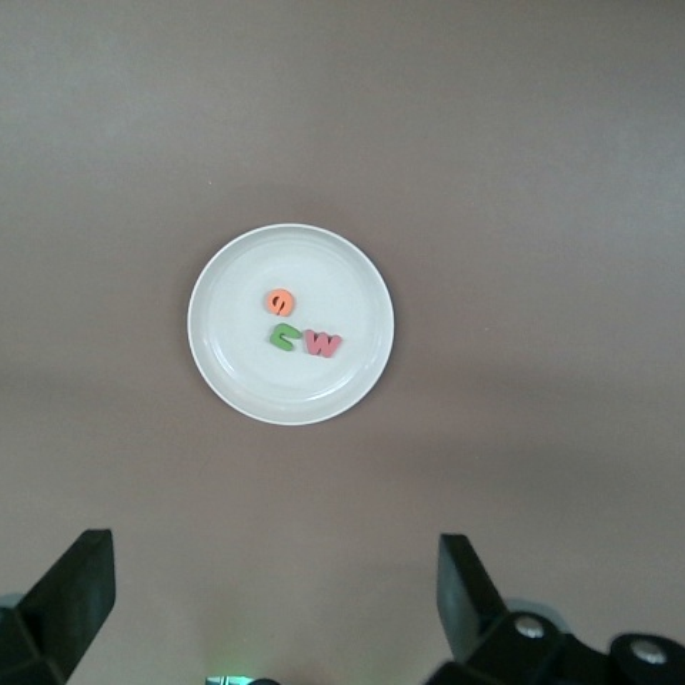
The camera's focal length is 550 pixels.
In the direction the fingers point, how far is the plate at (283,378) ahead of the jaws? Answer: approx. 40.4 cm
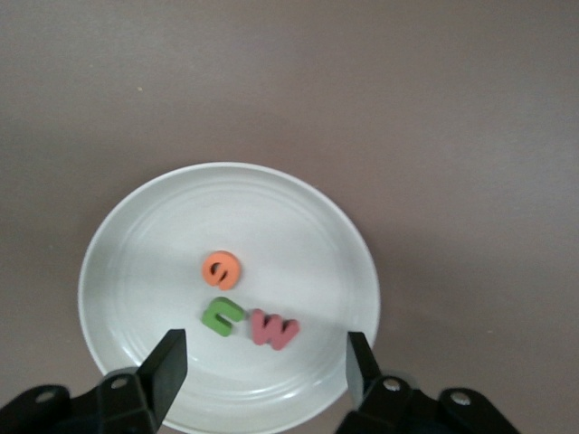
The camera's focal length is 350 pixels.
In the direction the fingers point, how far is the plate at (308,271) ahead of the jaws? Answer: approx. 8.6 cm
